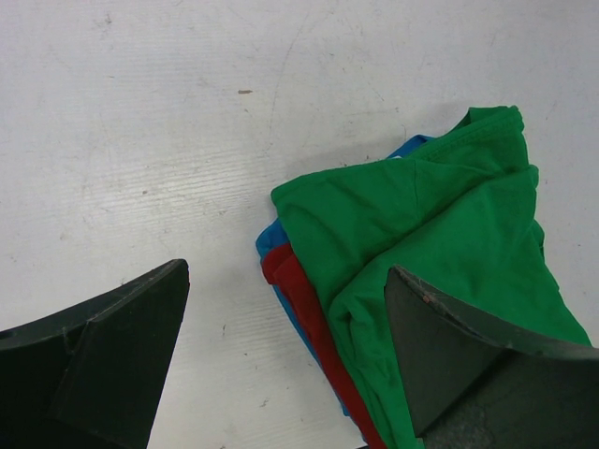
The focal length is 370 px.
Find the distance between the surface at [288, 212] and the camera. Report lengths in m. 0.291 m
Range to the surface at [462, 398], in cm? 7.8 cm
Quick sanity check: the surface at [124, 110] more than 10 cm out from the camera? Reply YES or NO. YES
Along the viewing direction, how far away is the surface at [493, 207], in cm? 28.1 cm
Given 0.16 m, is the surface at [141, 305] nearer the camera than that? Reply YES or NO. YES
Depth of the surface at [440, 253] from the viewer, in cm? 26.9 cm
